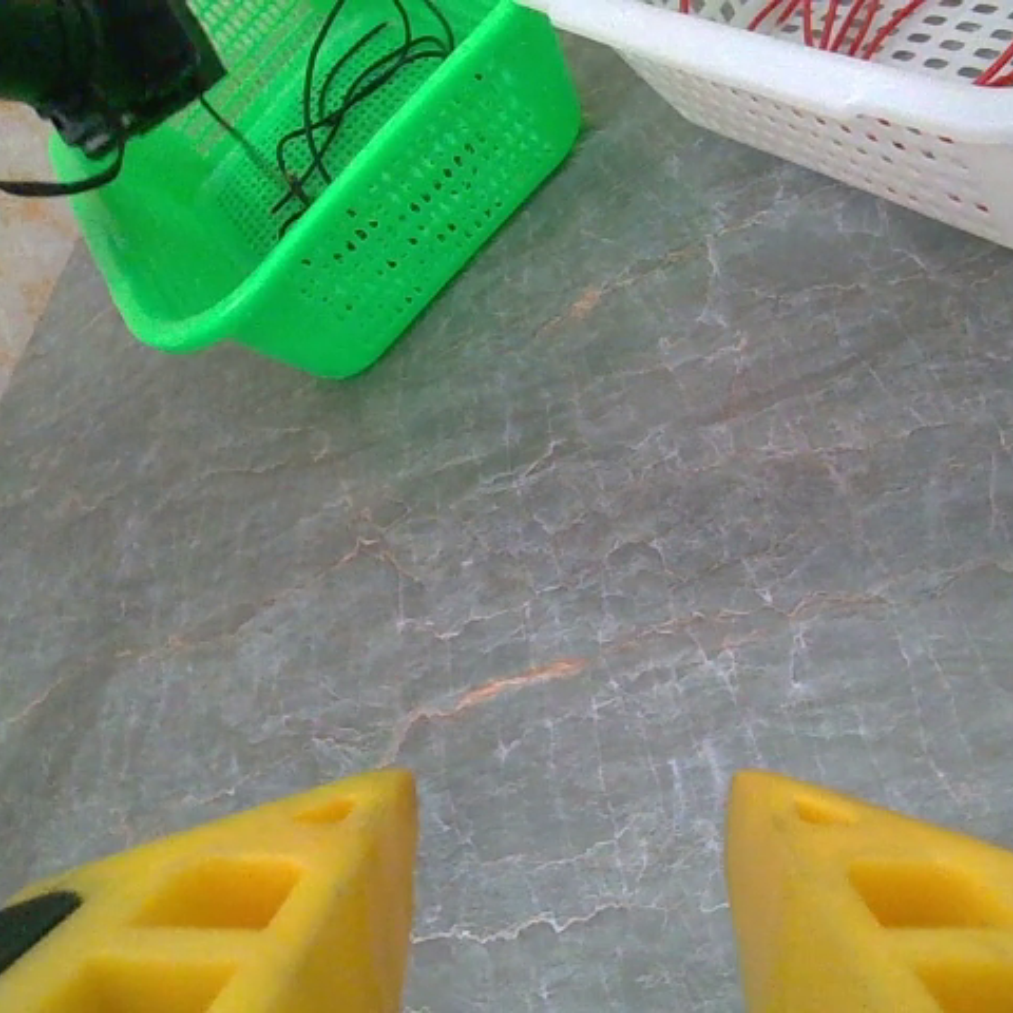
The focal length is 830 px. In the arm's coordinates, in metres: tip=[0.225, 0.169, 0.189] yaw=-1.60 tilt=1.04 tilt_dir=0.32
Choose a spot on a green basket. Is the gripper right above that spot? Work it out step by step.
Green basket: pixel (414, 190)
Spot straight below the gripper: (894, 882)
Offset right in the image ≈ -0.140 m
Offset up in the image ≈ 0.279 m
Image right, in the arm's axes = (cos(yaw), sin(yaw)) = (cos(-1.60), sin(-1.60)) = (-0.029, -1.000)
Image up, in the arm's axes = (-sin(yaw), cos(yaw)) = (1.000, -0.029)
Move = offset right × image right + offset up × image up = -0.140 × (-0.029, -1.000) + 0.279 × (1.000, -0.029) = (0.283, 0.132) m
Goal = tip + move = (0.225, 0.169) + (0.283, 0.132) = (0.508, 0.301) m
Length of the move = √(0.283² + 0.132²) = 0.312 m
Lined up (within 0.02 m)? 0.312 ≥ 0.02, so no
